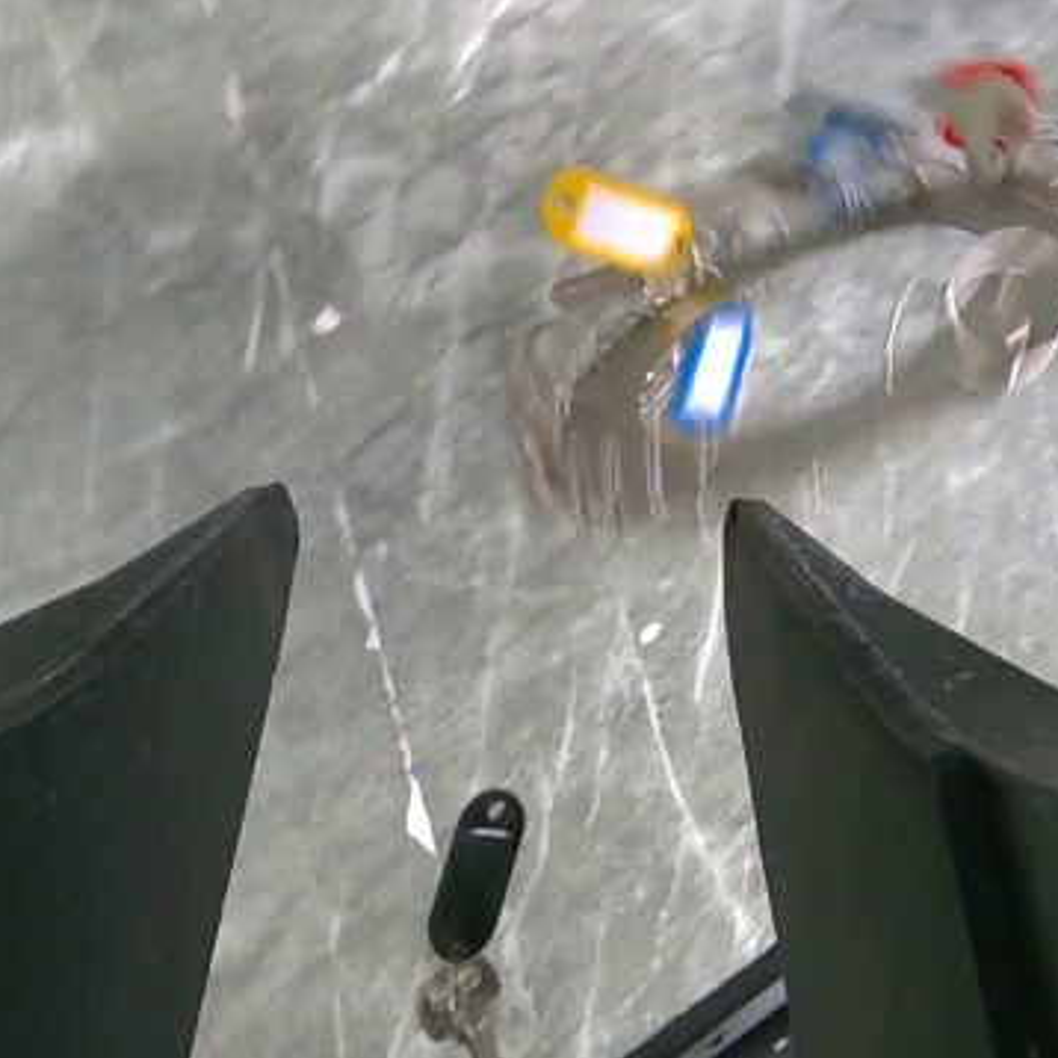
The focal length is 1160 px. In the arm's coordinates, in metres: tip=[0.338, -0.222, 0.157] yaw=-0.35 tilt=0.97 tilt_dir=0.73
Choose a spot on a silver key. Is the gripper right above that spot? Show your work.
Silver key: at (456, 1000)
Where the gripper would land: (178, 417)
Gap right in the picture ~ 0.077 m
Gap up in the picture ~ -0.171 m
Picture right, in the arm's axes = (cos(yaw), sin(yaw)) = (cos(-0.35), sin(-0.35)) = (0.939, -0.343)
Picture up, in the arm's axes = (-sin(yaw), cos(yaw)) = (0.343, 0.939)
Move = gap right * picture right + gap up * picture up = 0.077 * (0.939, -0.343) + (-0.171) * (0.343, 0.939) = (0.014, -0.187) m
Goal = tip + move = (0.338, -0.222) + (0.014, -0.187) = (0.352, -0.409) m
Length of the move = sqrt(0.014**2 + (-0.187)**2) = 0.188 m
Lined up (within 0.02 m)? 0.188 >= 0.02, so no
